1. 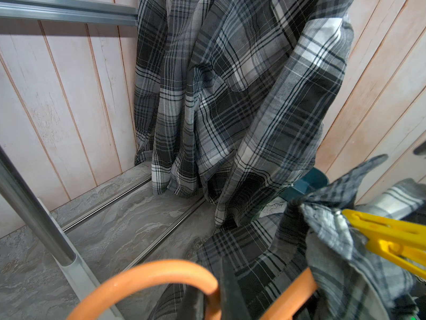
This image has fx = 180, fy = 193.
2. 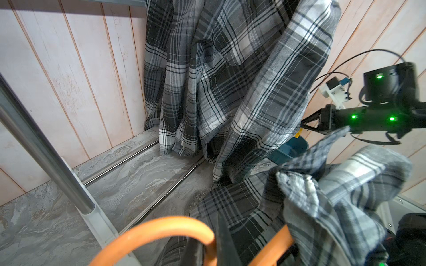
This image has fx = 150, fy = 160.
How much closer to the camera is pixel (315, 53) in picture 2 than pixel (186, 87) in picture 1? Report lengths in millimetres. 117 mm
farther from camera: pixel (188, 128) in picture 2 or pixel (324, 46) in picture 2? pixel (188, 128) in picture 2
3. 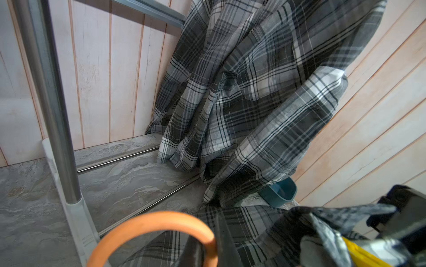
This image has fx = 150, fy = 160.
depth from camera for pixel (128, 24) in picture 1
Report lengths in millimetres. 365 mm
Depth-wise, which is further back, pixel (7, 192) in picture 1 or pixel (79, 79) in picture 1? pixel (79, 79) in picture 1
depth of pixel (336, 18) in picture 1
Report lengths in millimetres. 178 mm
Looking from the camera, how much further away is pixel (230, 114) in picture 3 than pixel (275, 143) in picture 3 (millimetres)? 67 mm
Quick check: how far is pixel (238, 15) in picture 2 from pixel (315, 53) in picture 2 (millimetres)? 129 mm
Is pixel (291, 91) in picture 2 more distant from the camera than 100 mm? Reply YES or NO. YES
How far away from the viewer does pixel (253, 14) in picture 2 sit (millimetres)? 225 mm
